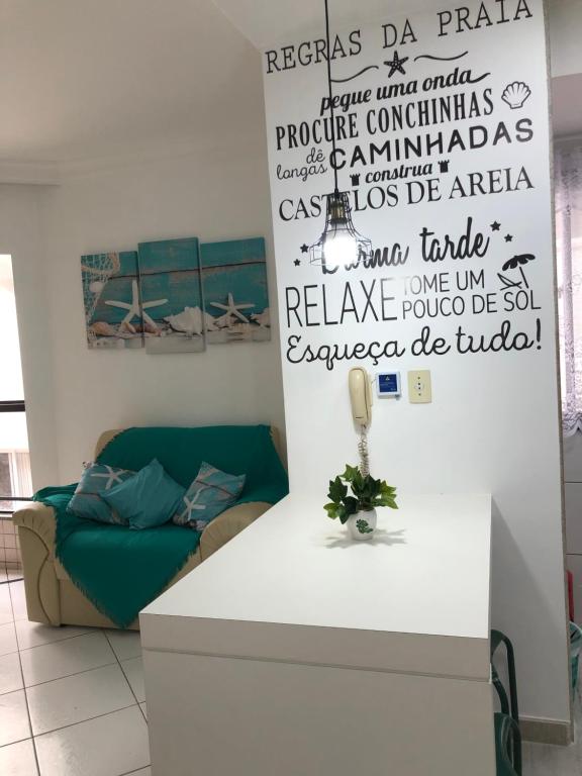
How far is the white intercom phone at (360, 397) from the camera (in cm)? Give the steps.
Edge pixels: (357, 367), (362, 427)
True size across the line of sight ≈ 21.1 cm
Apparent size = sqrt((362 - 357)^2 + (427 - 367)^2) = 60 px
Focal length ≈ 680 px
Distance from the camera = focal length * true size / apparent size = 680 * 21.1 / 60 = 239.1 cm
